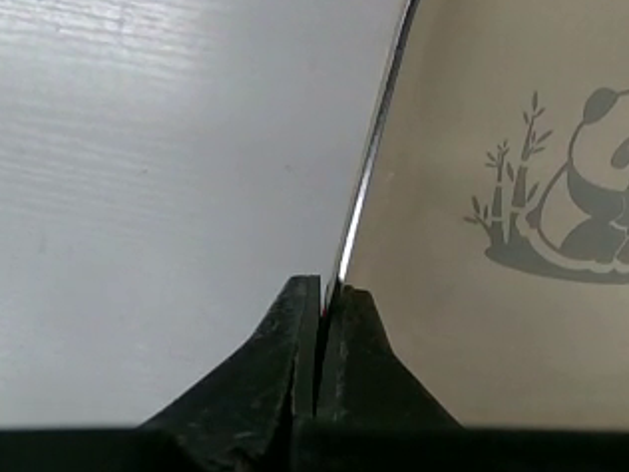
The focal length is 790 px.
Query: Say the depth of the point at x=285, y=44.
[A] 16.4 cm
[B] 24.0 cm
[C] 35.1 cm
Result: C
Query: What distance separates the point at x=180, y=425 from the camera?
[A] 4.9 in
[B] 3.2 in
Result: B
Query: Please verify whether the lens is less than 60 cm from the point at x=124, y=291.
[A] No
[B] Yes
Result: B
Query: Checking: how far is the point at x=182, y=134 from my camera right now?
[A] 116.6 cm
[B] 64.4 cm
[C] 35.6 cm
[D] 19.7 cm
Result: C
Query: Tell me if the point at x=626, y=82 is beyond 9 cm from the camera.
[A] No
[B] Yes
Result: B
